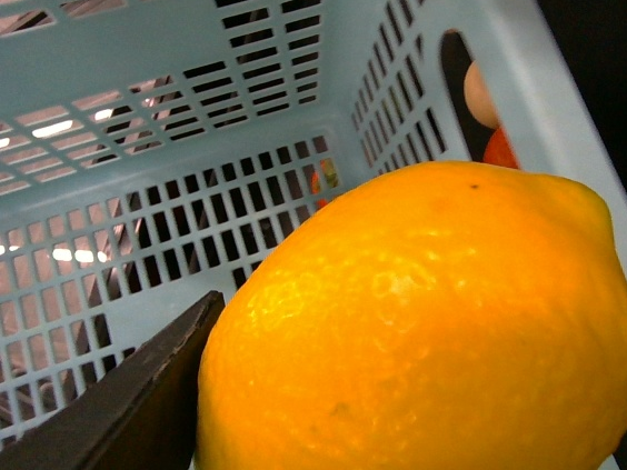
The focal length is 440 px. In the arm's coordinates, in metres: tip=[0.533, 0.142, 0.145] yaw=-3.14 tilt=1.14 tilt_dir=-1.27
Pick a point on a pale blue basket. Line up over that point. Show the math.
Pale blue basket: at (166, 103)
Where the gripper would land: (390, 308)
Offset right in the image ≈ -0.147 m
Offset up in the image ≈ 0.144 m
Image right, in the arm's axes = (cos(yaw), sin(yaw)) = (cos(-3.14), sin(-3.14)) = (-1.000, -0.002)
Image up, in the arm's axes = (-sin(yaw), cos(yaw)) = (0.002, -1.000)
Move = offset right · image right + offset up · image up = -0.147 · (-1.000, -0.002) + 0.144 · (0.002, -1.000) = (0.147, -0.144) m
Target = tip + move = (0.533, 0.142) + (0.147, -0.144) = (0.680, -0.002) m
Length of the move = √(0.147² + (-0.144)²) = 0.206 m
Already lined up (within 0.02 m)? 0.206 ≥ 0.02, so no
